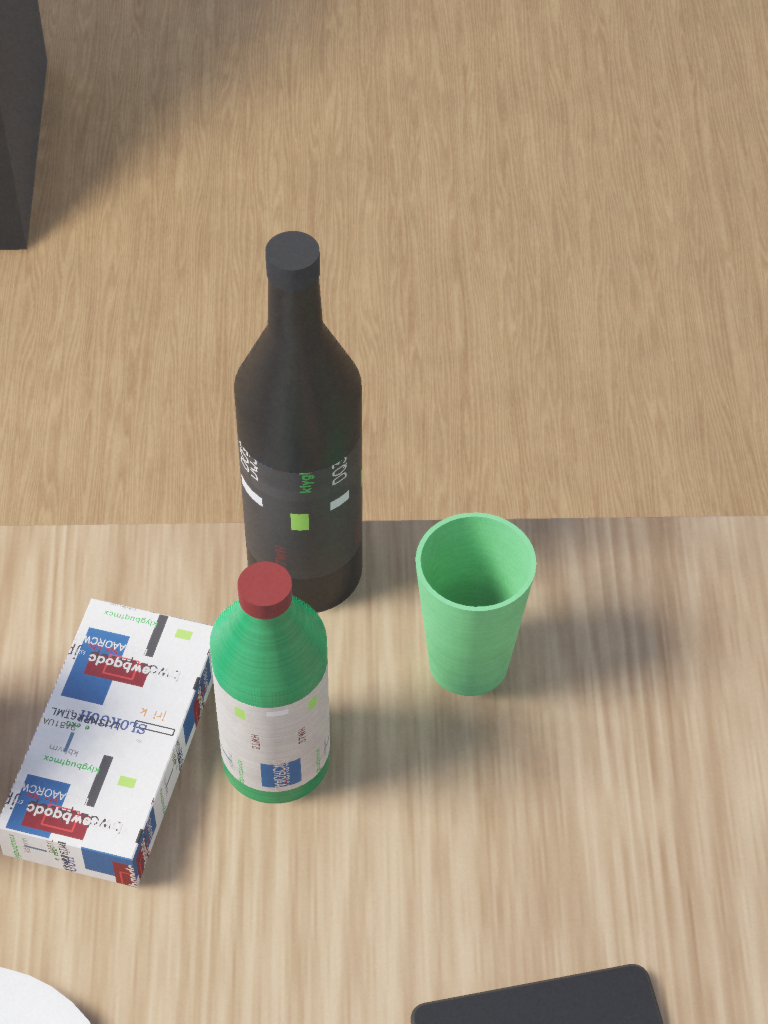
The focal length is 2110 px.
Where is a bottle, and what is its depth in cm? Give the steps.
Position in the image: (271, 688)
Edge pixels: (214, 685), (327, 680)
Span in pixels = √((327 − 214)² + (685 − 680)²) = 113 px
Physical span ≈ 6.5 cm
Distance from the camera = focal length × physical span ÷ span in pixels = 2110 × 6.5 ÷ 113 = 121.4 cm
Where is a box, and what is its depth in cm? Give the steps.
Position in the image: (110, 744)
Edge pixels: (62, 868), (156, 613)
Span in pixels = √((156 − 62)² + (868 − 613)²) = 272 px
Physical span ≈ 17.3 cm
Distance from the camera = focal length × physical span ÷ span in pixels = 2110 × 17.3 ÷ 272 = 134.2 cm
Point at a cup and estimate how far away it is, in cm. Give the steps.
Position in the image: (474, 578)
Edge pixels: (421, 604), (525, 604)
Span in pixels = 525 − 421 = 104 px
Physical span ≈ 6.3 cm
Distance from the camera = focal length × physical span ÷ span in pixels = 2110 × 6.3 ÷ 104 = 127.8 cm
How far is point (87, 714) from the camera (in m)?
1.29
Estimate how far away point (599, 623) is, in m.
1.38
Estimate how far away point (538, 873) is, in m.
1.27
